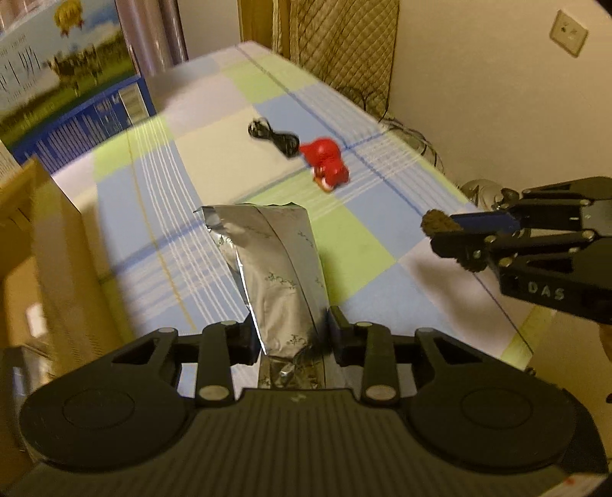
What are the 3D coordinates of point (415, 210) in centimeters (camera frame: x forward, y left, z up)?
(34.5, -15.1, 4.0)

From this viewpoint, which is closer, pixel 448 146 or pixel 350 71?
pixel 350 71

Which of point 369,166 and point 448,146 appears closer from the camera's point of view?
point 369,166

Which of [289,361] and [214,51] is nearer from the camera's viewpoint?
[289,361]

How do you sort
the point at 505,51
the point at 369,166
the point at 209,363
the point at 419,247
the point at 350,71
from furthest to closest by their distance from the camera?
the point at 350,71, the point at 505,51, the point at 369,166, the point at 419,247, the point at 209,363

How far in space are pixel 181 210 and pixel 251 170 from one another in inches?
4.25

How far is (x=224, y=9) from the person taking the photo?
56.7 centimetres

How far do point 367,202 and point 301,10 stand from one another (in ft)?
1.784

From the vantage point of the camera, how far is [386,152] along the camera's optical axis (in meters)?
0.396

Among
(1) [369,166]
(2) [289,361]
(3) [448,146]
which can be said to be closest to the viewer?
(2) [289,361]

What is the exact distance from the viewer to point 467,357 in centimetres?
7.1

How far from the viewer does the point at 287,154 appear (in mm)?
375

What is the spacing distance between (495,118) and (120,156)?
0.894 m

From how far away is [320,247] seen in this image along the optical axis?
1.043 ft

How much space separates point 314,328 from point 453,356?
64mm

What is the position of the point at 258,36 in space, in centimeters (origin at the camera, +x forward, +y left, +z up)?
(59.0, 10.3, 52.5)

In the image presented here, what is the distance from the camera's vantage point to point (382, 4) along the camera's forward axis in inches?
23.35

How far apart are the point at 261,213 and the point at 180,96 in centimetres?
46.5

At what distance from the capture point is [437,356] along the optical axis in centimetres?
7.3

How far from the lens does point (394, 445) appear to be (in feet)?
0.139

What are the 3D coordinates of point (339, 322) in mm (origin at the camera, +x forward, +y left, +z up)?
(117, -18, -34)

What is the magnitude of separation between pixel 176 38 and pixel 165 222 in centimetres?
128.5

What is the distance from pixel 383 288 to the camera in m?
0.293
